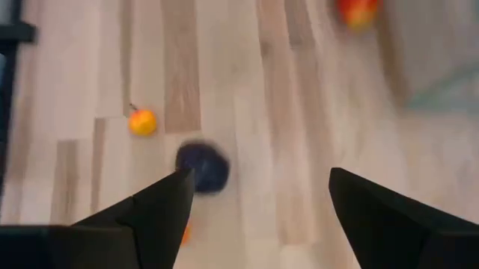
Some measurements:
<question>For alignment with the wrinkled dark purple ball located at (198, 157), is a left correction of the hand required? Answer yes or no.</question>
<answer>yes</answer>
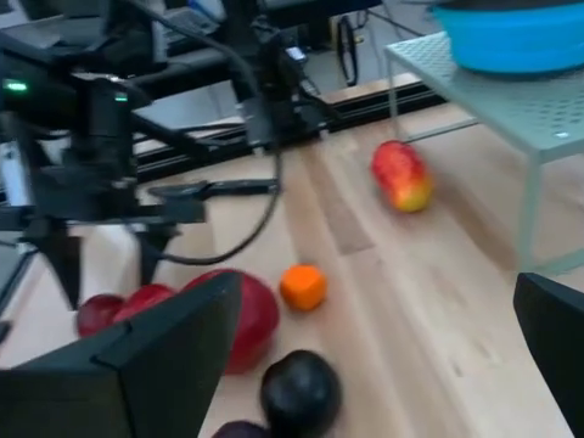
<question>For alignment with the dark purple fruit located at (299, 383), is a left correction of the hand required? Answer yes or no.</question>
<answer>yes</answer>
